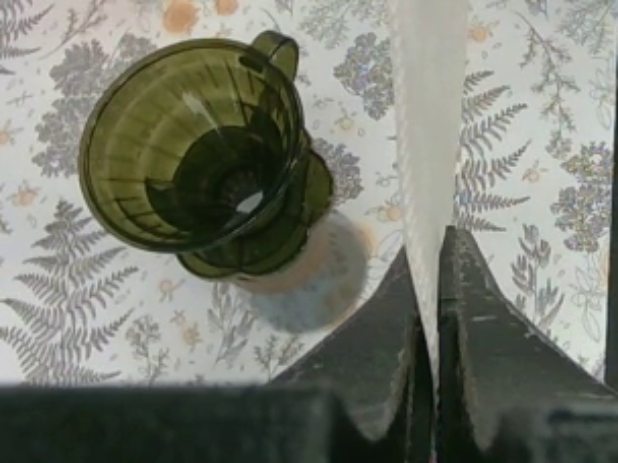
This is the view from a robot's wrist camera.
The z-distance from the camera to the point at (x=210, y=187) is 43.6 cm.
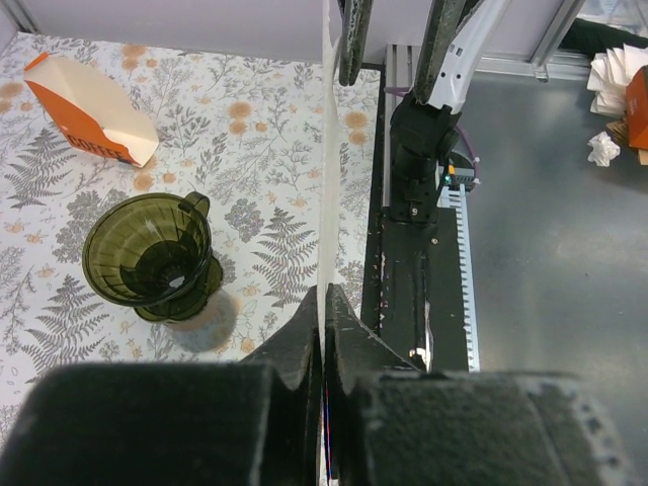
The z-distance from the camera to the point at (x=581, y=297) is 54.4 cm.
